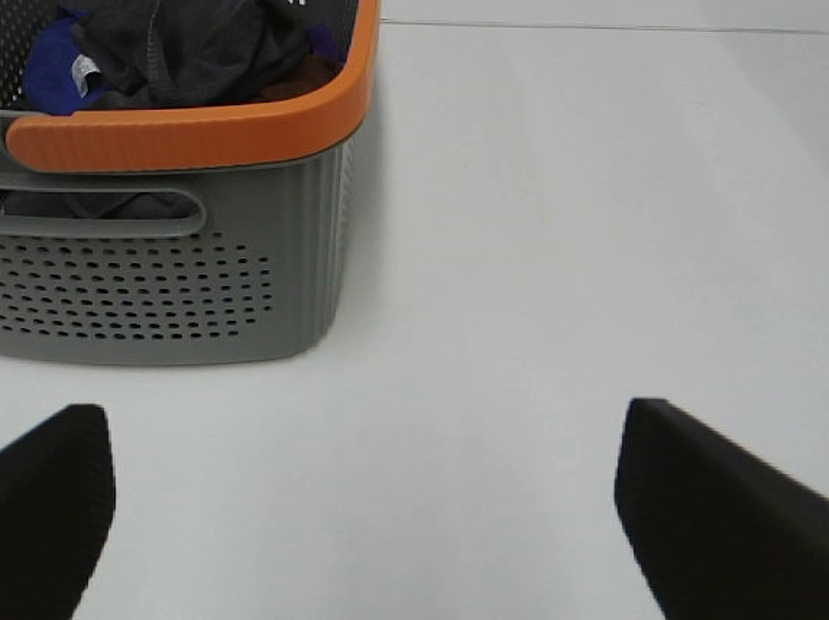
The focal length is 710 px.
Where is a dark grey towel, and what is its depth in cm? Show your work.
Location: (209, 42)
Edge pixels: (74, 34), (305, 34)
Span in pixels = 305 − 74 = 231 px
Actual span ≈ 15.2 cm
Distance = focal length × actual span / span in pixels = 710 × 15.2 / 231 = 46.7 cm
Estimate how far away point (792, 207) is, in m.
0.54
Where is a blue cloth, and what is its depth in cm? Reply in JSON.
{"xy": [51, 87], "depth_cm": 49.2}
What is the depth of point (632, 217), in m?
0.53
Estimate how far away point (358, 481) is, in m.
0.38
